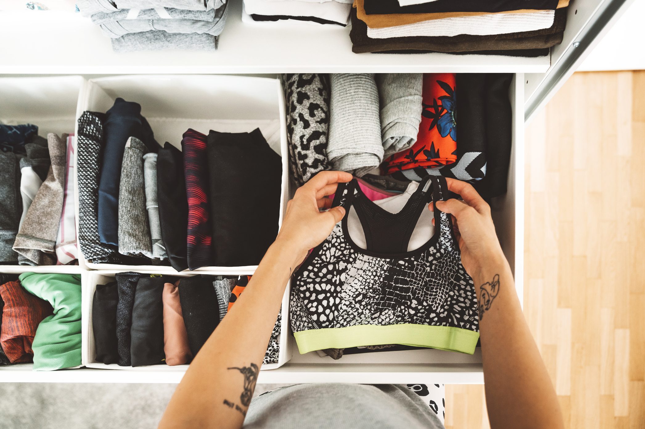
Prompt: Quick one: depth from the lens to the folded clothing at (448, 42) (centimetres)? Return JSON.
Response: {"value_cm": 55.2}

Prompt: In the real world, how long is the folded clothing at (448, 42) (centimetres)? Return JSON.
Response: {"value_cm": 27.8}

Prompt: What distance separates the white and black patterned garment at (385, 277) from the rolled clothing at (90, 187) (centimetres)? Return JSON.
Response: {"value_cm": 49.5}

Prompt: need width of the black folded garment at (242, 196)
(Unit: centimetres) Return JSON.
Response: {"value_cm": 11.6}

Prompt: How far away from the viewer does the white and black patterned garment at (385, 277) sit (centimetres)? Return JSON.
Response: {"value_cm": 65.7}

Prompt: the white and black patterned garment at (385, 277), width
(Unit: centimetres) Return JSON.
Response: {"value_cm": 27.2}

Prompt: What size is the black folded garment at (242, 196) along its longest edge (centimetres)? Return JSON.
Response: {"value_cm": 21.4}

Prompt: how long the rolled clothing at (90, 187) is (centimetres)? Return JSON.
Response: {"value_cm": 24.4}

